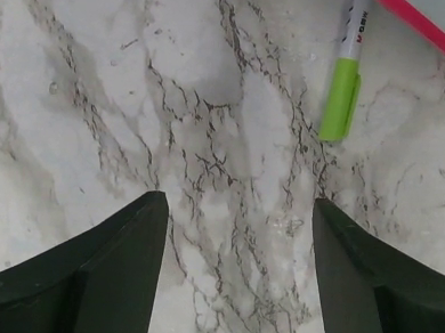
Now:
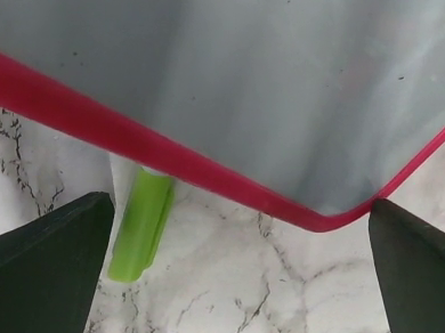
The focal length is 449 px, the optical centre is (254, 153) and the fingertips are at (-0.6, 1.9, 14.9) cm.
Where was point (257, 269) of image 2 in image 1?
out of view
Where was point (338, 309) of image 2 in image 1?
out of view
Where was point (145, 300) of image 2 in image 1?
[369, 173]
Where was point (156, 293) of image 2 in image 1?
[377, 166]
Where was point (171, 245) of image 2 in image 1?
[382, 124]
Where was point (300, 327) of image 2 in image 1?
out of view
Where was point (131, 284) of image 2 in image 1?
[357, 159]
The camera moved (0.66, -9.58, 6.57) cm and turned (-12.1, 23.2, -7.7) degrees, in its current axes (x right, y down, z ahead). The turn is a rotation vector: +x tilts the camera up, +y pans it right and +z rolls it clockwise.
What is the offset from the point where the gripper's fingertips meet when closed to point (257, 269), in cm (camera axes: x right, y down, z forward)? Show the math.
Same point in image 1: out of view, so can't triangulate
Depth: about 17.8 cm
Right of the camera = (x - centre x) * depth / focal length = (257 - 254) * 17.8 / 449 = 0.1 cm
Down from the camera = (y - centre y) * depth / focal length = (269 - 153) * 17.8 / 449 = 4.6 cm
Offset = (right, down, depth) - fingertips = (0.1, 4.6, 17.8) - (-0.6, 1.9, 14.9) = (0.7, 2.7, 2.9) cm
Between the fingers? no
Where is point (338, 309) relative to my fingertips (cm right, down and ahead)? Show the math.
Same point in image 1: out of view, so can't triangulate
Depth: about 19.5 cm
Right of the camera = (x - centre x) * depth / focal length = (338 - 254) * 19.5 / 449 = 3.6 cm
Down from the camera = (y - centre y) * depth / focal length = (309 - 153) * 19.5 / 449 = 6.8 cm
Offset = (right, down, depth) - fingertips = (3.6, 6.8, 19.5) - (-0.6, 1.9, 14.9) = (4.2, 4.9, 4.6) cm
Between the fingers? no
